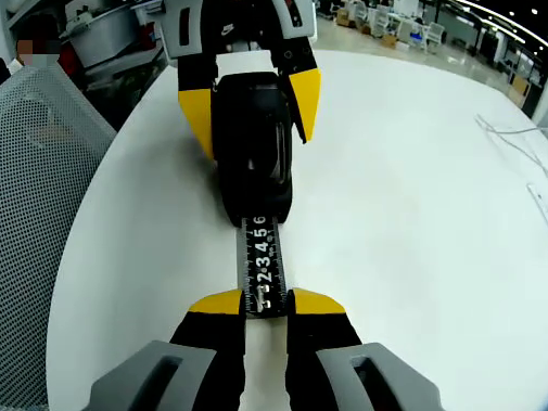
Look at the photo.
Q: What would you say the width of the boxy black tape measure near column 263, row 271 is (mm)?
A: Something like 23 mm.
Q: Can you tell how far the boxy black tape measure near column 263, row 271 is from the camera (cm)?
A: Estimated at 12.4 cm.
